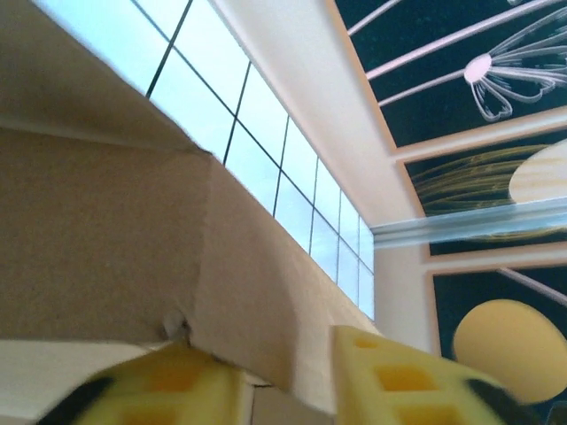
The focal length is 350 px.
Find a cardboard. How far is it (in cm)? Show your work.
Position in the image: (127, 234)
Edges: (56, 339), (211, 155)
Span in pixels = √((211 − 56)² + (339 − 155)²) = 241 px
Actual span ≈ 4.5 cm
Depth = focal length × actual span / span in pixels = 350 × 4.5 / 241 = 6.5 cm
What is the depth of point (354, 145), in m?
0.606
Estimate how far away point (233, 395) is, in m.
0.074
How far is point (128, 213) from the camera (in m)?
0.066
